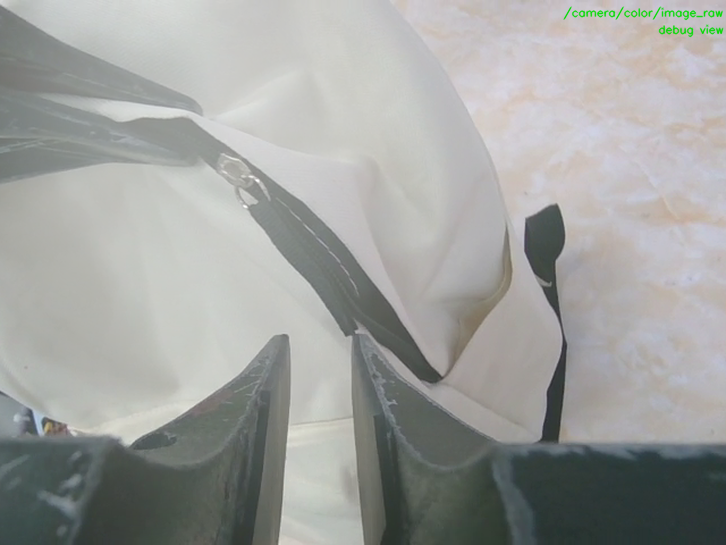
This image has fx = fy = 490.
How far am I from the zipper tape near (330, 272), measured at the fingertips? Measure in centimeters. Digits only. 2.3
